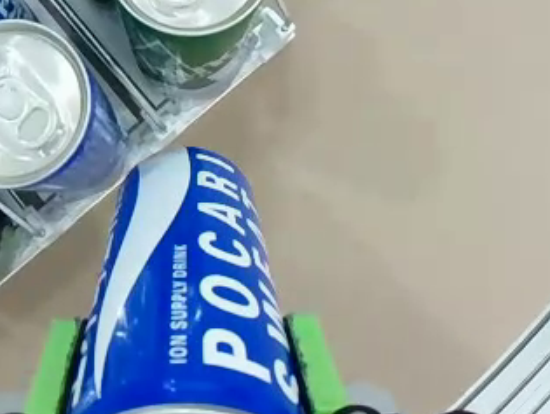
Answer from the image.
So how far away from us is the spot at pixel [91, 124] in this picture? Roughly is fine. Around 186 mm.
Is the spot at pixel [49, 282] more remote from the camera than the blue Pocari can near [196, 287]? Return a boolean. True
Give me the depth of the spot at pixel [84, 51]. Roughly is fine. Around 308 mm.
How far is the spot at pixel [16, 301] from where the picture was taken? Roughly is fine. Around 313 mm.
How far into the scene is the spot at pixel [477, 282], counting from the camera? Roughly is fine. Around 350 mm.
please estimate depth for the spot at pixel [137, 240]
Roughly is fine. Around 153 mm.
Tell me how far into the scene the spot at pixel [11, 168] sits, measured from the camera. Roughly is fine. Around 176 mm.
